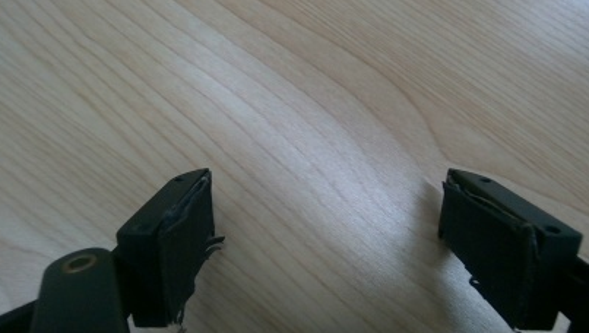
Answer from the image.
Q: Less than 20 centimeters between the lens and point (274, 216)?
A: Yep.
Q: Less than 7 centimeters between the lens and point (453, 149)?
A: Nope.
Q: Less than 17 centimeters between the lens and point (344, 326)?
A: Yep.
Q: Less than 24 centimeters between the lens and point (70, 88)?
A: Yep.
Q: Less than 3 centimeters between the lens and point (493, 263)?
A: Nope.
